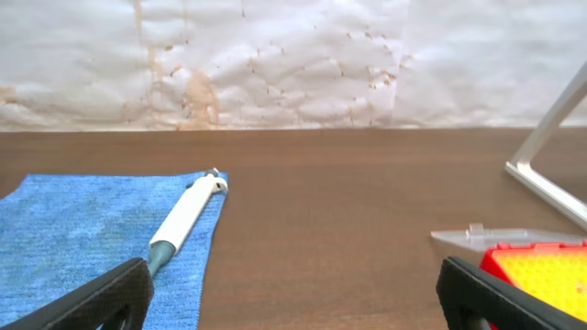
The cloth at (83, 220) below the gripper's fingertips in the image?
No.
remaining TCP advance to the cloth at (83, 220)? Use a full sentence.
Along where the gripper points, the separation between its tips and the cloth at (83, 220) is 0.206 metres.
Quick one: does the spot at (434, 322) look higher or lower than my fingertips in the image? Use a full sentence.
The spot at (434, 322) is lower in the image.
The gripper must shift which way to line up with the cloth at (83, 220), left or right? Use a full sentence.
Aligning the TCP with the cloth at (83, 220) requires a shift to the left.
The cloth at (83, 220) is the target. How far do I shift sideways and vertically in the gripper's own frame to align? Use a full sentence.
It's 0.264 metres to the left and 0.146 metres down in the gripper's frame.
